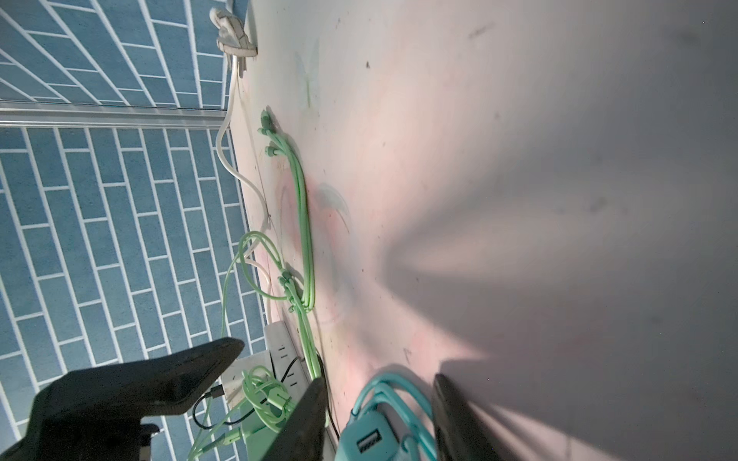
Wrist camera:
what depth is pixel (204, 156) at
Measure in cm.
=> 61.4 cm or so.
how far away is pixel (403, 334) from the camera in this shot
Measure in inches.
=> 4.4 in or so.
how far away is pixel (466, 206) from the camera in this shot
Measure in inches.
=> Pixel (466, 206) sits about 2.9 in away.
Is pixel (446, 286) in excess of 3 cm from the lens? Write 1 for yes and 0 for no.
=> 1
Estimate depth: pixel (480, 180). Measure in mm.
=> Around 67 mm.
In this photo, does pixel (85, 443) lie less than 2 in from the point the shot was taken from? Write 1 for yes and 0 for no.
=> 0
